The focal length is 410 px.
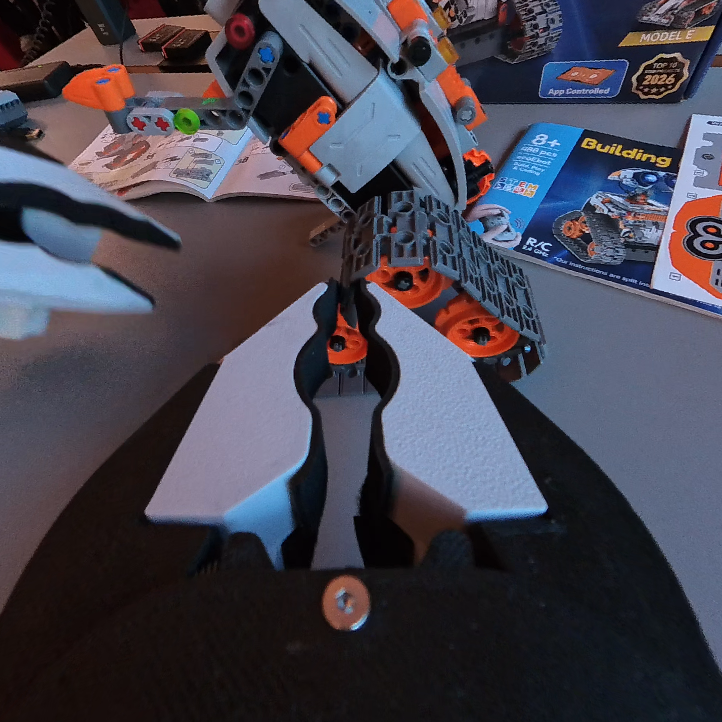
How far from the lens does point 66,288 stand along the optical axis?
0.552 feet

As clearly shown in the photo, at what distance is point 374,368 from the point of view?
10.8 cm

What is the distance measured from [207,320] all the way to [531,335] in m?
0.18

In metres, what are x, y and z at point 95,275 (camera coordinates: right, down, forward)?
(-0.117, -0.039, 0.173)

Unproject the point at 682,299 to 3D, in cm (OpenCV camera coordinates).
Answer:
(15.3, -3.1, 19.5)

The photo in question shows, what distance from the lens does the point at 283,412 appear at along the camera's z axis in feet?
0.27

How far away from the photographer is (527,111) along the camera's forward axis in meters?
0.29

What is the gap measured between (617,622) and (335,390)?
6.14 inches

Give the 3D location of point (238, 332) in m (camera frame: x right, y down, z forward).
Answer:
(-0.071, -0.019, 0.234)

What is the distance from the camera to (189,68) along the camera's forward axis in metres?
0.46

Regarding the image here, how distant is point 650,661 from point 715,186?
0.904 ft

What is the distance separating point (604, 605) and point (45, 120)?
0.64 m

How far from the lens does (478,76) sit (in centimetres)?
29.1

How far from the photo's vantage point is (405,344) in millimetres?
102

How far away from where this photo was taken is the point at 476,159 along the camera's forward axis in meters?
0.17

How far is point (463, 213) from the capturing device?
0.25 meters

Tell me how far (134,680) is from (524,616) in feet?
0.15
